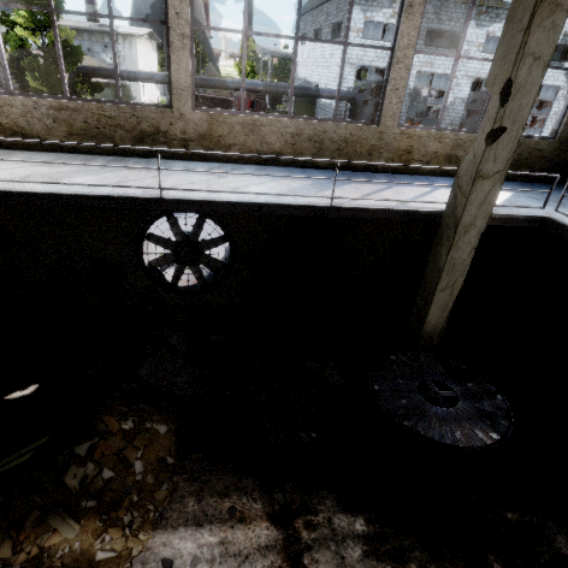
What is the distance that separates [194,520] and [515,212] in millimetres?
7180

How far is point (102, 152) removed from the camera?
7.49m

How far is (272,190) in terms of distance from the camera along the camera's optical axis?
6494mm

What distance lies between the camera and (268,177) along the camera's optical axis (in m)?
7.26

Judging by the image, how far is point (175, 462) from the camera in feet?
20.6

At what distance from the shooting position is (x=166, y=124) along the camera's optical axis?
24.4 feet

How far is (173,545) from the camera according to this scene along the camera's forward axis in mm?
5172

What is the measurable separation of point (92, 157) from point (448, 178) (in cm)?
738

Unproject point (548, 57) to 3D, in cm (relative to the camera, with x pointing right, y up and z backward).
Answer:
(323, 277, -494)

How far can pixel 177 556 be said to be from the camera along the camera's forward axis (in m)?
5.06

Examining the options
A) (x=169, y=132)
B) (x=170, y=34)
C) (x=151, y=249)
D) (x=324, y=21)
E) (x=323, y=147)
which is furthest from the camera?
(x=324, y=21)

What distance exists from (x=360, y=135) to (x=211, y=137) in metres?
3.02

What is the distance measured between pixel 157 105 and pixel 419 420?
7051mm

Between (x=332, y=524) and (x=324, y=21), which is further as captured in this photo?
(x=324, y=21)

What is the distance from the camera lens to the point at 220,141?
25.3 ft

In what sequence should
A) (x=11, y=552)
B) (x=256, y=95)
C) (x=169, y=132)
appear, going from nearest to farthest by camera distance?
1. (x=11, y=552)
2. (x=169, y=132)
3. (x=256, y=95)

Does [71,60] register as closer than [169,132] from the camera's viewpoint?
No

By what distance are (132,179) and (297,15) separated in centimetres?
411

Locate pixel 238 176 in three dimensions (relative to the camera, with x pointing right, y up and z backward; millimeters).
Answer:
(-834, 1954, -7130)

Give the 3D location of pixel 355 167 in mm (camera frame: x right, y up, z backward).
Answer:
(1516, 2456, -8378)

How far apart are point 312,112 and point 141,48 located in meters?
24.9

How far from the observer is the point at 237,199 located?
5.90 metres

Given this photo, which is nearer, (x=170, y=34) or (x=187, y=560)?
(x=187, y=560)
